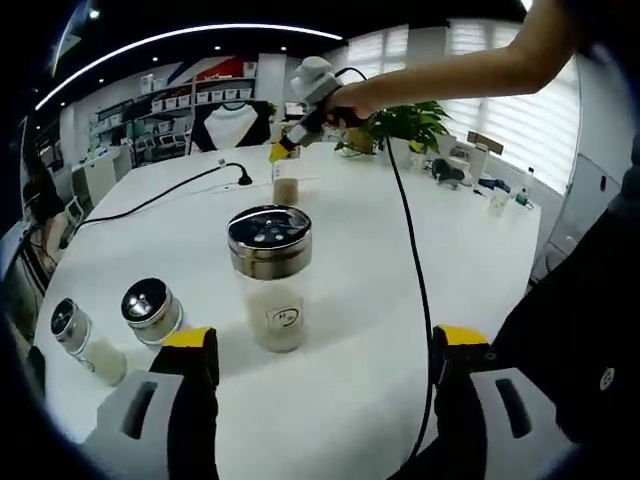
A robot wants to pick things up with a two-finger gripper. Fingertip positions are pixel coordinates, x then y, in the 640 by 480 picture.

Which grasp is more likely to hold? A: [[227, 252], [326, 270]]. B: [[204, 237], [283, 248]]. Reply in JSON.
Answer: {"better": "A", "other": "finger_hits_object"}

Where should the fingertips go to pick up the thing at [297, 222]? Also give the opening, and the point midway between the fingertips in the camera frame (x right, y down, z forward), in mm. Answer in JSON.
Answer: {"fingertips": [[219, 264], [324, 256]], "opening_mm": 74, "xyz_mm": [-37, 16, 140]}

